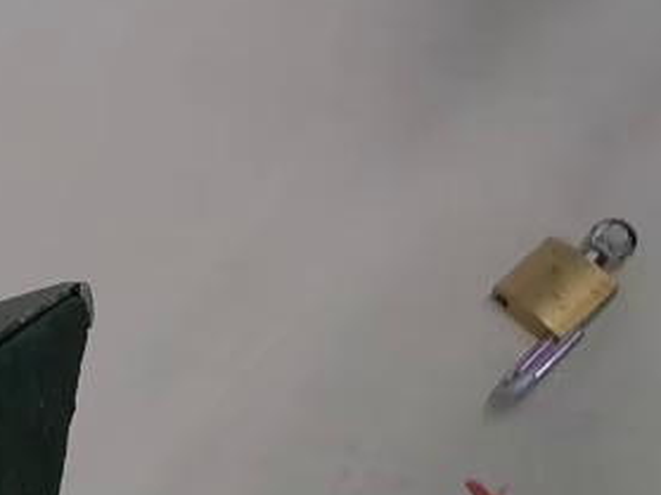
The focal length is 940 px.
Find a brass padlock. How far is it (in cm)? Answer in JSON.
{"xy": [557, 290], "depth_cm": 23.7}
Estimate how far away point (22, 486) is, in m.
0.081
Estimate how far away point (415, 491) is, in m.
0.220
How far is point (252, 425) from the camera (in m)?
0.232
